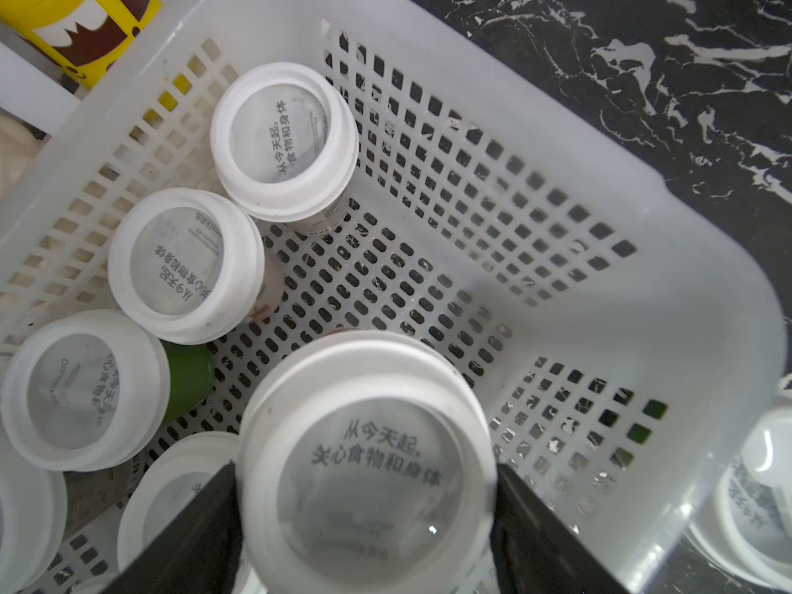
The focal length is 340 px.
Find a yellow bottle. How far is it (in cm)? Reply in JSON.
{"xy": [80, 31], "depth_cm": 17.1}
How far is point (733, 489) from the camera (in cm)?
13.5
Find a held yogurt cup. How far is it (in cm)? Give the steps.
Position in the image: (368, 467)
Edges: (237, 464), (496, 464)
Span in pixels = 496 − 237 = 259 px
True span ≈ 6.7 cm
Distance from the camera = focal length × true span ÷ span in pixels = 340 × 6.7 ÷ 259 = 8.8 cm
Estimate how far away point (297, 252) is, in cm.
22.9
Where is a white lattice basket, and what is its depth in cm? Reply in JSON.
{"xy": [573, 233], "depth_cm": 14.1}
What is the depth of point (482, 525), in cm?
8.4
